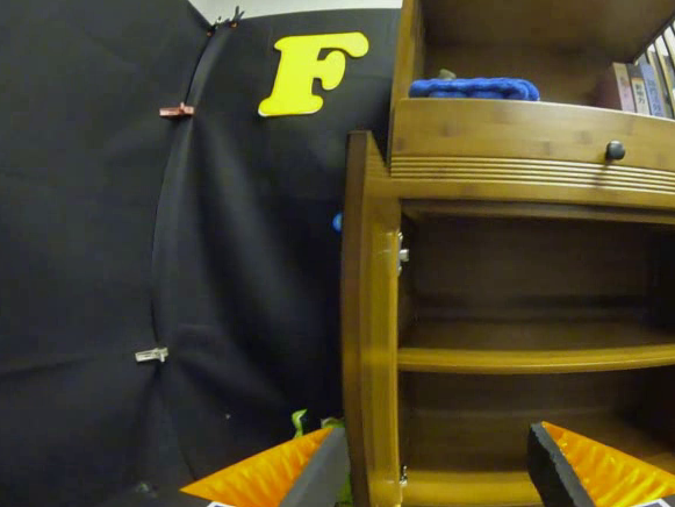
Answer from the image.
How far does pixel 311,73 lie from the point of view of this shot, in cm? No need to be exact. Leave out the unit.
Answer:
94
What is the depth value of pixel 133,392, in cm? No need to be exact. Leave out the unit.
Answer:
78
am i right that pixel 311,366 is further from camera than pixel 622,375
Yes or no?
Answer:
yes
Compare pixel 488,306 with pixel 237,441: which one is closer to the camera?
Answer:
pixel 488,306
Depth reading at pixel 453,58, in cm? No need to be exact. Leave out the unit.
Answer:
76
